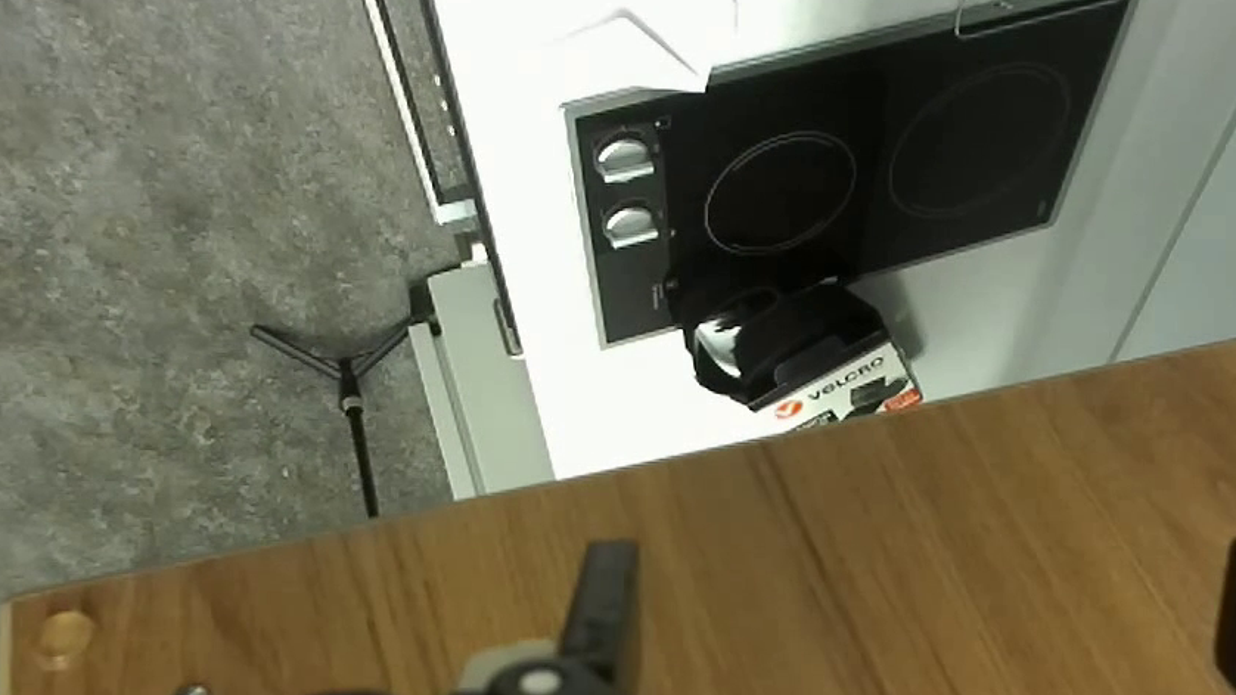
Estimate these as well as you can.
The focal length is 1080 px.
Query: i need the depth for the cooktop
Result: approx. 94.0 cm
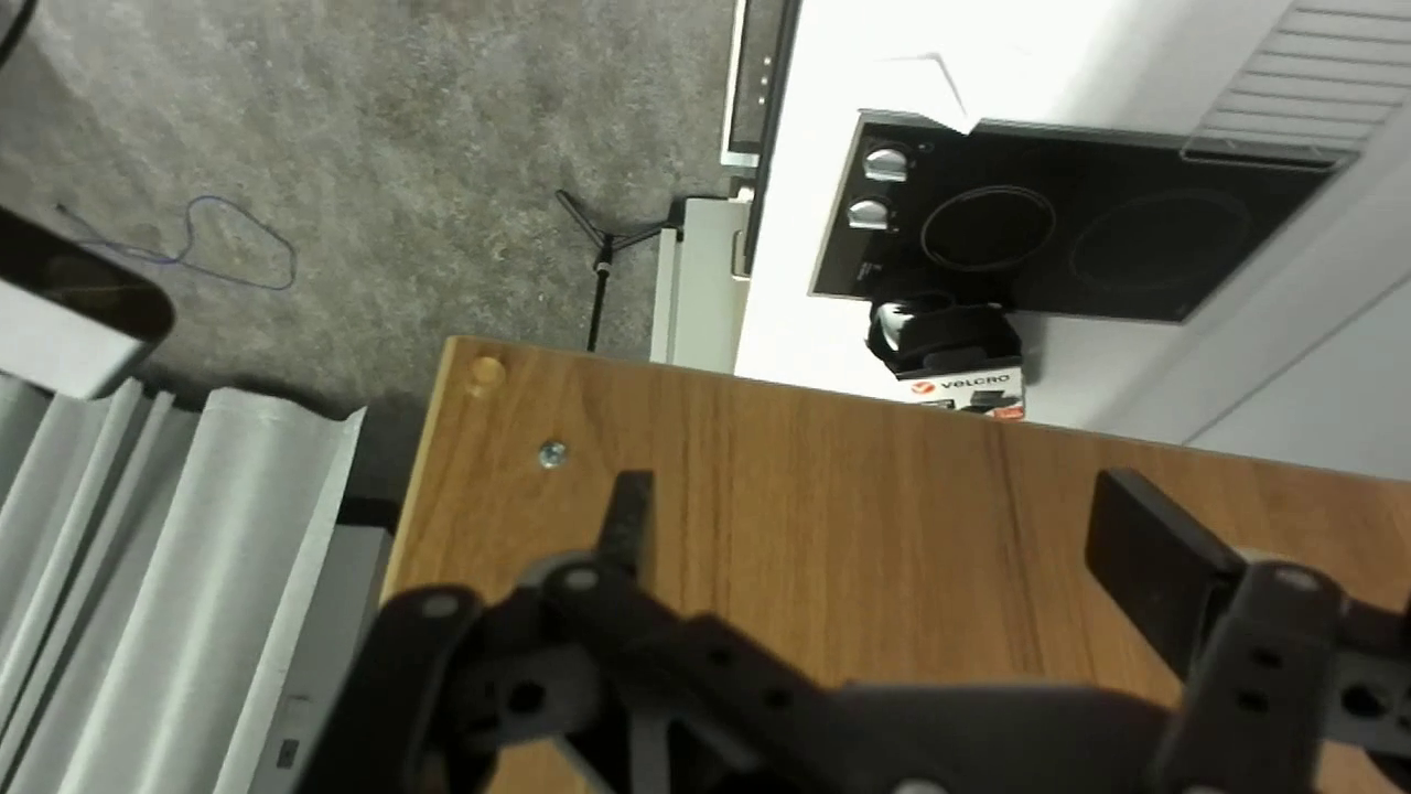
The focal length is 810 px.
Query: i need the depth for the screw @ column 551, row 453
Result: approx. 23.6 cm
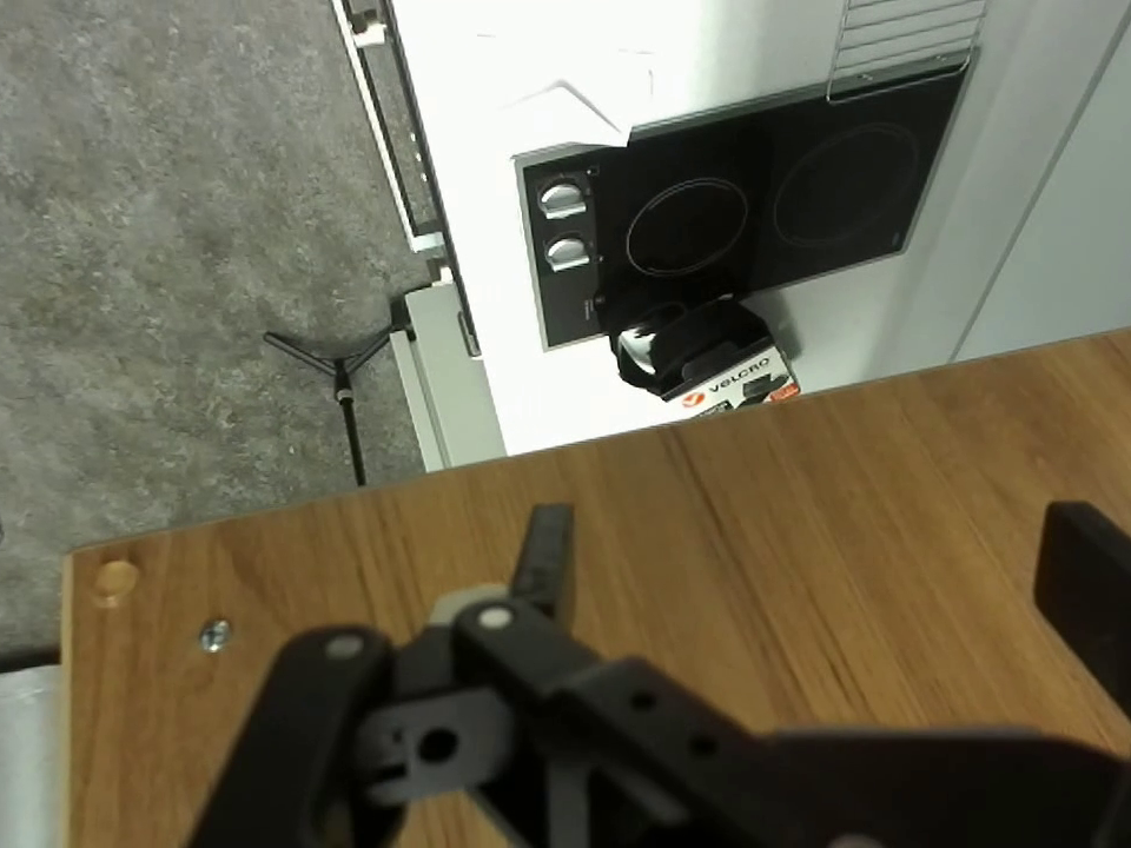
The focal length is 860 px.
Query: i need the depth for the cooktop
Result: approx. 94.0 cm
